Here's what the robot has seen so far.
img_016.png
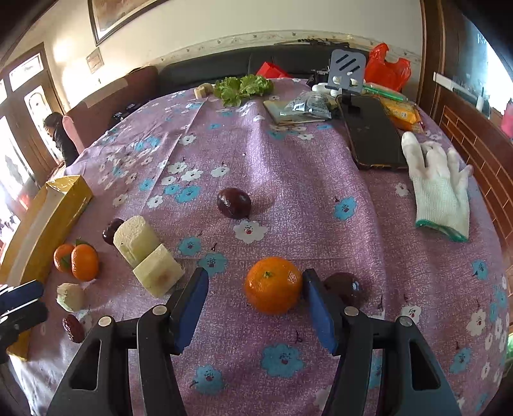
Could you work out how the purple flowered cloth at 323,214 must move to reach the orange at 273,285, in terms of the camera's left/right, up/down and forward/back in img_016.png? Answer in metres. left: 0.047, down: 0.040, back: 0.054
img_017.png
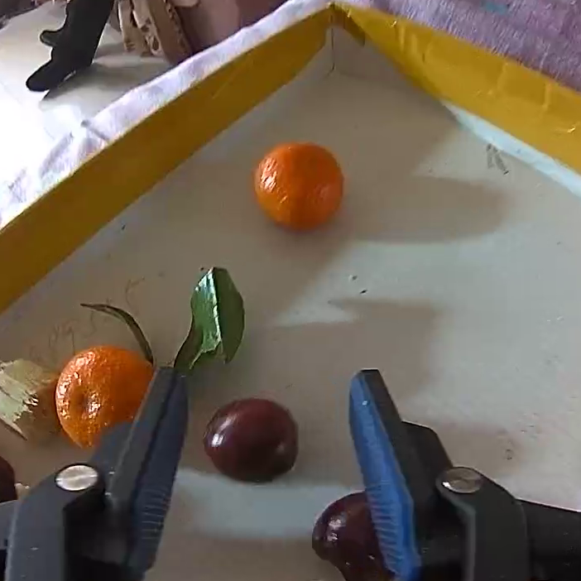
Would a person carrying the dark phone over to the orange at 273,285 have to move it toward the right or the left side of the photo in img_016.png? left
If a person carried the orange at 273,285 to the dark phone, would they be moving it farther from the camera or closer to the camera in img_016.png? farther
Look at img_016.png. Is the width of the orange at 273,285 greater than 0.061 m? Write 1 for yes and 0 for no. 0
